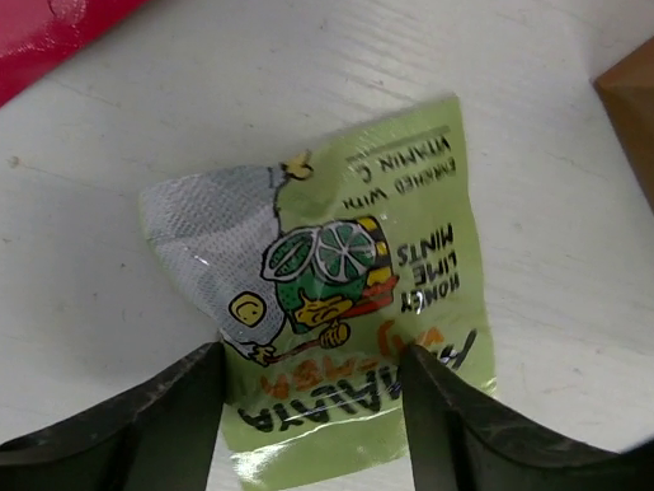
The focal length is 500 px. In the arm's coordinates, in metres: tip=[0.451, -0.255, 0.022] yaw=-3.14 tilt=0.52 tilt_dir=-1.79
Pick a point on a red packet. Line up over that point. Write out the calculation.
Red packet: pixel (9, 40)
Going straight down, the gripper lands at: (311, 354)
Gap right in the image ≈ -0.068 m
Gap up in the image ≈ 0.083 m
Image right, in the arm's axes = (cos(yaw), sin(yaw)) = (cos(-3.14), sin(-3.14)) = (-1.000, -0.002)
Image up, in the arm's axes = (-sin(yaw), cos(yaw)) = (0.002, -1.000)
Move = gap right * image right + gap up * image up = -0.068 * (-1.000, -0.002) + 0.083 * (0.002, -1.000) = (0.068, -0.083) m
New position = tip + move = (0.451, -0.255) + (0.068, -0.083) = (0.519, -0.338) m
Length of the move = sqrt(0.068^2 + (-0.083)^2) = 0.107 m
Lined up to begin with (within 0.02 m)? 0.107 >= 0.02, so no
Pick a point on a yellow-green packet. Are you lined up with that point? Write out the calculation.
Yellow-green packet: pixel (339, 307)
Going straight down, the gripper lands at: (311, 354)
Gap right in the image ≈ 0.006 m
Gap up in the image ≈ 0.020 m
Image right, in the arm's axes = (cos(yaw), sin(yaw)) = (cos(-3.14), sin(-3.14)) = (-1.000, -0.002)
Image up, in the arm's axes = (-sin(yaw), cos(yaw)) = (0.002, -1.000)
Move = gap right * image right + gap up * image up = 0.006 * (-1.000, -0.002) + 0.020 * (0.002, -1.000) = (-0.006, -0.020) m
New position = tip + move = (0.451, -0.255) + (-0.006, -0.020) = (0.445, -0.275) m
Length of the move = sqrt((-0.006)^2 + (-0.020)^2) = 0.021 m
Lined up (within 0.02 m)? 0.021 >= 0.02, so no
